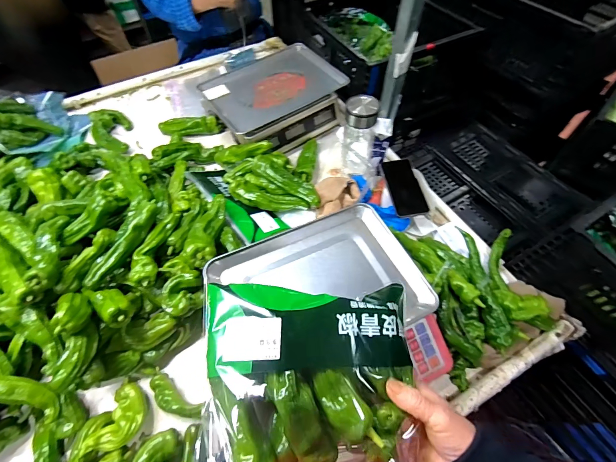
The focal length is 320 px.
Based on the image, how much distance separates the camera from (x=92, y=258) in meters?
0.542

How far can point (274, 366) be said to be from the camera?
0.301m

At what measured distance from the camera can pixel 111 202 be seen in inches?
23.02

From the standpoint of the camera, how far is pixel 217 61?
107.5 centimetres

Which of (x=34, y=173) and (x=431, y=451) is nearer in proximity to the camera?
(x=431, y=451)

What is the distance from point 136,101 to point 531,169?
118.5 centimetres

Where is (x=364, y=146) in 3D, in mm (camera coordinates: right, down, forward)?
(118, -177, 668)

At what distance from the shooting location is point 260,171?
70.7cm

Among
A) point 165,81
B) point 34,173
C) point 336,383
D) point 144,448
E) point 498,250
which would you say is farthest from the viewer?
point 165,81

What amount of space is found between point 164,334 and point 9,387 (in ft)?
0.697

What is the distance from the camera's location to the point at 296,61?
2.839 feet

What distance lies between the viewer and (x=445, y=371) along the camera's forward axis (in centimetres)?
52.4

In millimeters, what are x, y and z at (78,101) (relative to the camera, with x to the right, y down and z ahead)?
(-687, -387, 958)

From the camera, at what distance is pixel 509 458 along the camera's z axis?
291mm

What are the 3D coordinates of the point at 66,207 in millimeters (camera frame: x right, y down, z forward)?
(-447, -43, 591)

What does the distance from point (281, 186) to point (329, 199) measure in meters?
0.112

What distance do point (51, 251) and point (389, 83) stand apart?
0.740m

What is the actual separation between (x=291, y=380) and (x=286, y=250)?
29.7cm

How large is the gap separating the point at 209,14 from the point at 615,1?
125.4 cm

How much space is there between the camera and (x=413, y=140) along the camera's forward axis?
3.519ft

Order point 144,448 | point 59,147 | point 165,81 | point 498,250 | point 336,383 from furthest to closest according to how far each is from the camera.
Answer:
point 165,81 > point 59,147 > point 498,250 > point 144,448 > point 336,383

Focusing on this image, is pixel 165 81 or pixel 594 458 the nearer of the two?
pixel 594 458
